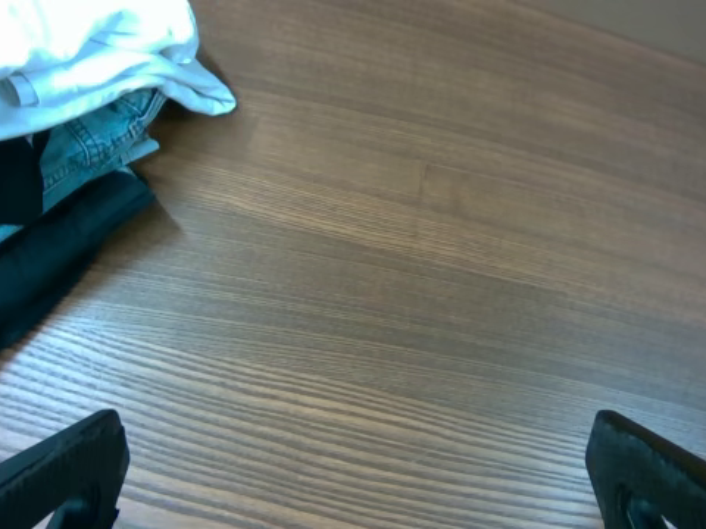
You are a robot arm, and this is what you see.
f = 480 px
Query: What is the distance between the camera and the white T-shirt at (83, 59)?
Result: Maybe 0.305 m.
Query: The denim garment at (88, 147) is how far from the camera?
Result: I'd say 0.331 m.
Query: How far off is the denim garment at (88, 147) from the white T-shirt at (83, 59)?
Result: About 0.057 m.
